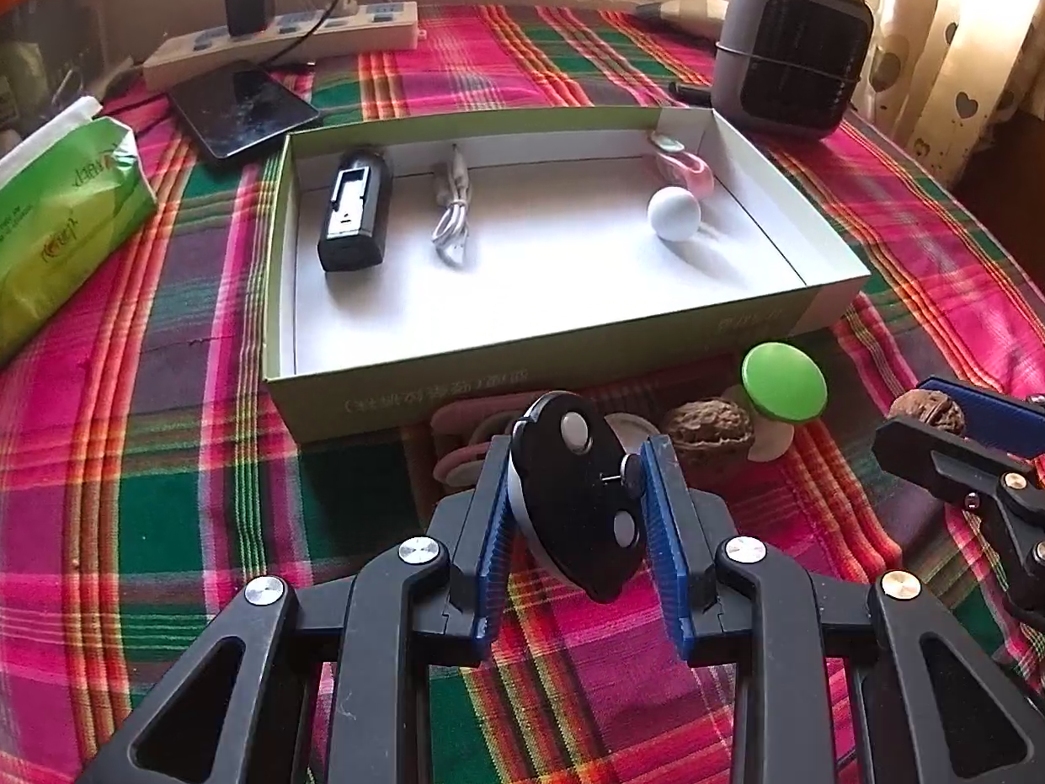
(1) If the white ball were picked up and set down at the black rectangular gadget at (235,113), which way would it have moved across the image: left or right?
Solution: left
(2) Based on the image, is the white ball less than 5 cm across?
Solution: Yes
